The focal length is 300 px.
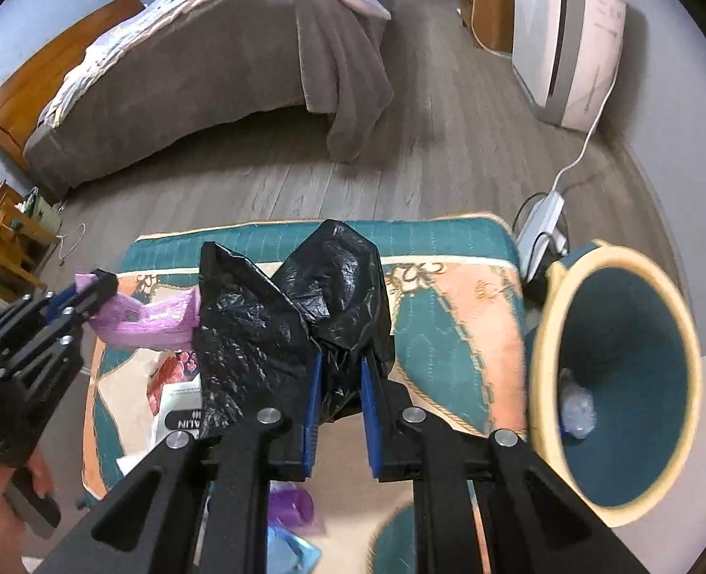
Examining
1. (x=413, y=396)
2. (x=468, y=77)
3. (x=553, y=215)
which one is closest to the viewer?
(x=413, y=396)

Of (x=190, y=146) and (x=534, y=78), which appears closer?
(x=534, y=78)

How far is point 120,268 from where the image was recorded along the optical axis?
343 mm

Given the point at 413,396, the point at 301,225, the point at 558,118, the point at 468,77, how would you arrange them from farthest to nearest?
1. the point at 468,77
2. the point at 558,118
3. the point at 301,225
4. the point at 413,396

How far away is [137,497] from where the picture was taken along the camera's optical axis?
41 millimetres

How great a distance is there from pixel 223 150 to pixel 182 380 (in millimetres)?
810

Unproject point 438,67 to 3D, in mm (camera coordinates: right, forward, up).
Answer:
(335, 867, 835)

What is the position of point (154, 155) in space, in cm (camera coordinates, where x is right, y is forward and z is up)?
(-80.5, 92.4, 54.0)

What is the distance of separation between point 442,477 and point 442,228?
248mm

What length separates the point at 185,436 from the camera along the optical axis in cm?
6.1

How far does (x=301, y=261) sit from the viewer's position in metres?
0.159

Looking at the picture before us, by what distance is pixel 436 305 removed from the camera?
0.810 feet

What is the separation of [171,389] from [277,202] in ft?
1.741

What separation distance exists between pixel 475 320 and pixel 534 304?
0.311 m

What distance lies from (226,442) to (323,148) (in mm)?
776

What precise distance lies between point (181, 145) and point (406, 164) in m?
0.858

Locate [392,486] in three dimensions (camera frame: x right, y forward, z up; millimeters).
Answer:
(32, 191, -154)

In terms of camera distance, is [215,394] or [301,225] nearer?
[215,394]

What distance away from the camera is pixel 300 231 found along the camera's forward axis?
302mm

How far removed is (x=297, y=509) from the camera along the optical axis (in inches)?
6.69

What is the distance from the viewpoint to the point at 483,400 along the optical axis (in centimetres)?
20.4

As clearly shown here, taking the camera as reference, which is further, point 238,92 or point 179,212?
point 179,212

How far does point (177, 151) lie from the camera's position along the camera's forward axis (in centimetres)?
88.9
